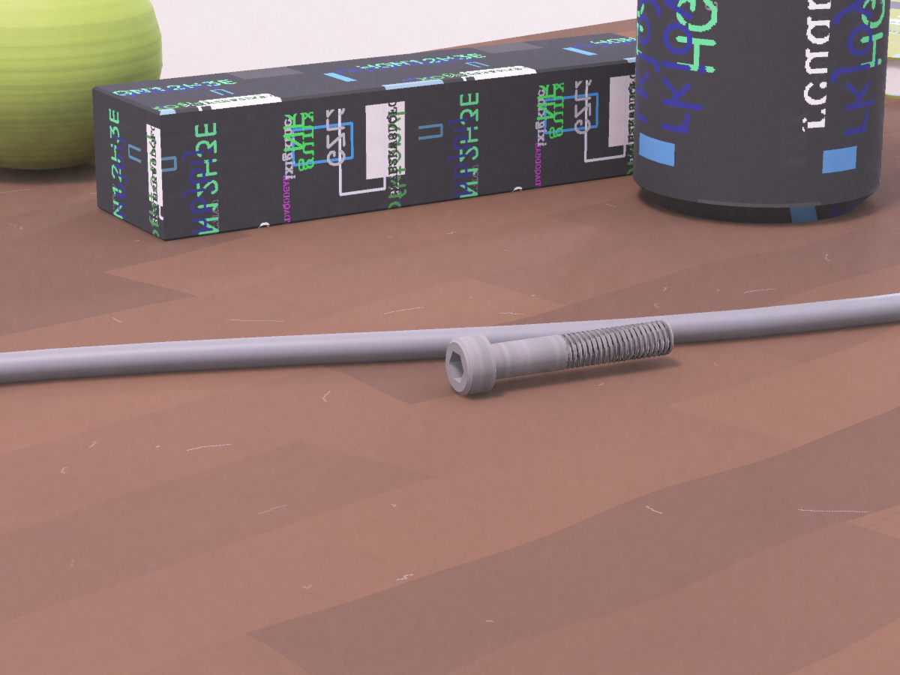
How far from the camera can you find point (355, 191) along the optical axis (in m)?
0.65

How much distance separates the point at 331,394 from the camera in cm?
49.7

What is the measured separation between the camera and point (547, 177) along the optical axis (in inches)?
26.90

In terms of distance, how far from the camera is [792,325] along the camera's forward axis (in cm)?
53.7

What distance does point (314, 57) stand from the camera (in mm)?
3205

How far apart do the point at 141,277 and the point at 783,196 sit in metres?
0.18

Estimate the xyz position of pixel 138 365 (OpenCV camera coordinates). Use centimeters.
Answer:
(-6.8, 0.6, 50.6)

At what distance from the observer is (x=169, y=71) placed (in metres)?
3.26

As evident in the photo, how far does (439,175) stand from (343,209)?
3.2cm

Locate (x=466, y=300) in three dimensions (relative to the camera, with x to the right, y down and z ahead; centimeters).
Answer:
(0.4, -0.9, 56.7)

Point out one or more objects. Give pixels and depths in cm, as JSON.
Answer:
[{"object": "box", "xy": [362, 134], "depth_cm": 64.6}]

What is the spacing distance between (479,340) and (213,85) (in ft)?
0.61

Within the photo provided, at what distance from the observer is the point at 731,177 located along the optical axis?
0.63 metres

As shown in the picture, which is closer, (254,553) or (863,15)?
(254,553)

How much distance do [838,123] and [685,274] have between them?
0.08 m

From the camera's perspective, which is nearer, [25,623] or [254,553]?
[25,623]

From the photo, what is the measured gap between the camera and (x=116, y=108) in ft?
2.08

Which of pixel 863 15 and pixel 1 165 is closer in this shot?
pixel 863 15
